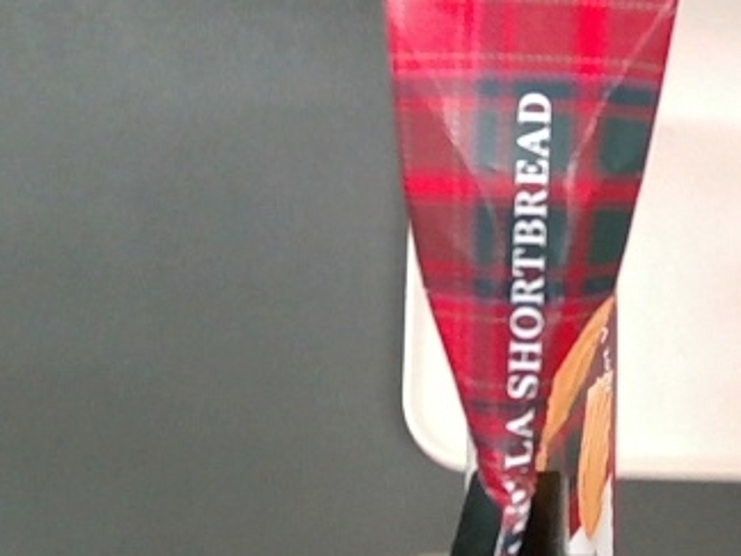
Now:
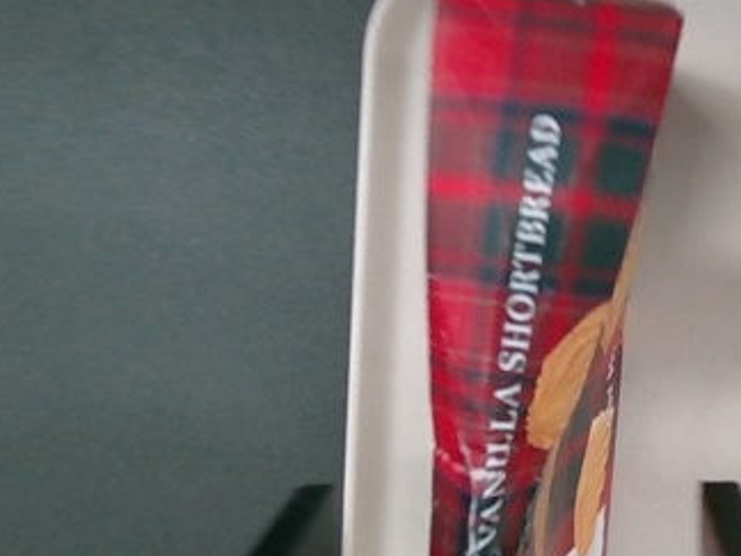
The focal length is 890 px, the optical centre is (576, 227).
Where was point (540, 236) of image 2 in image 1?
moved
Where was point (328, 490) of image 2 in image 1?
on the gripper
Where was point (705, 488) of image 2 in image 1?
on the gripper
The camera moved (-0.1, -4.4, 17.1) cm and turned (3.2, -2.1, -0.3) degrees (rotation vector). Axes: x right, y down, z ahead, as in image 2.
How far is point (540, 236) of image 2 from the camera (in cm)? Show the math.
Match in image 1: it moved, so can't triangulate
Depth ≈ 13.8 cm
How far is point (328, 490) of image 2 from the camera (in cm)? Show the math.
Match in image 1: it moves with the camera, so can't triangulate
Depth ≈ 15.1 cm
